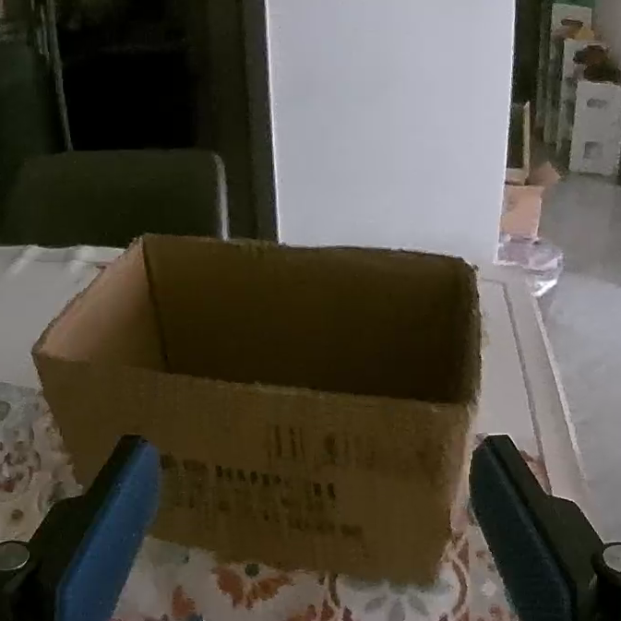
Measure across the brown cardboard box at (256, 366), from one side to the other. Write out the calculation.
True span ≈ 20.7 cm
Edges: (239, 560), (267, 243)
Apparent span = sqrt((267 - 239)^2 + (560 - 243)^2) = 318 px
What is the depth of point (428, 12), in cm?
121.5
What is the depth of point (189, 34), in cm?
150.9
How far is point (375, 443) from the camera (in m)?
0.247
